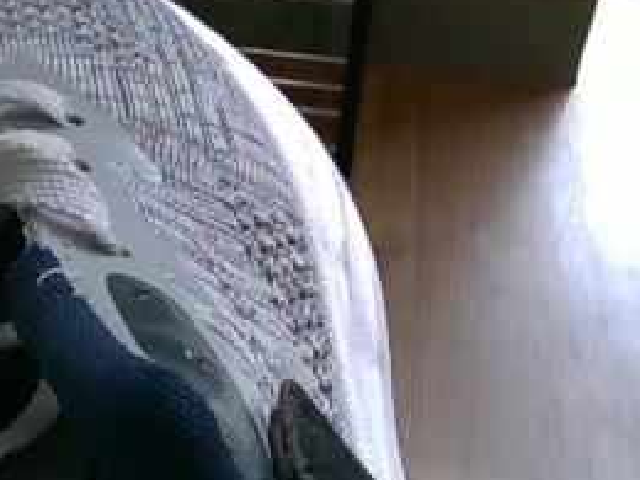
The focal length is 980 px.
I'd like the distance from the camera to the grey sneaker @ 102,205. [m] Digits only. Answer: 0.114
If I'm looking through this camera, how far away is point 249,294? [m] Digits only. Answer: 0.129
Out of point 609,294 and point 604,82, which one is the farther away? Answer: point 604,82
depth from camera for point 555,82
[m] Digits only. Answer: 1.201
Given point 166,190 and point 183,323, return the one closer to the camera. Answer: point 183,323
What is the distance between the camera and point 454,112? [m] Digits only. Answer: 1.116
Not the pixel distance, the real one: how far is point 604,82 from point 609,294? [m] Digits only. Answer: 0.403
